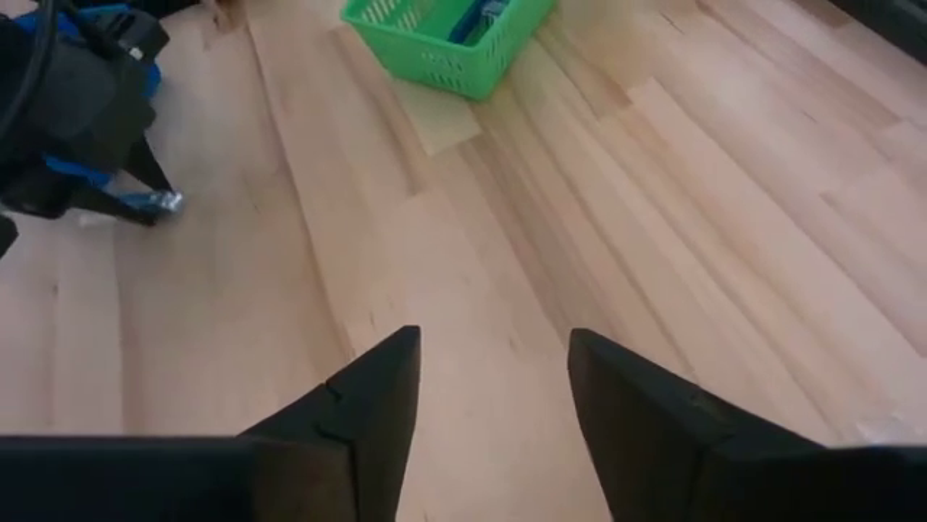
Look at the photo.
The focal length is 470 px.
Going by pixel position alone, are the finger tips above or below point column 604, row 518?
above
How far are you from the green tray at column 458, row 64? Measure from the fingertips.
about 9.4 inches
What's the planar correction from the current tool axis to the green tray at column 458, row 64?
0.5 inches to the left and 2.7 inches up
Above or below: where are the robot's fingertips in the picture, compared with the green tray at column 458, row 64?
below
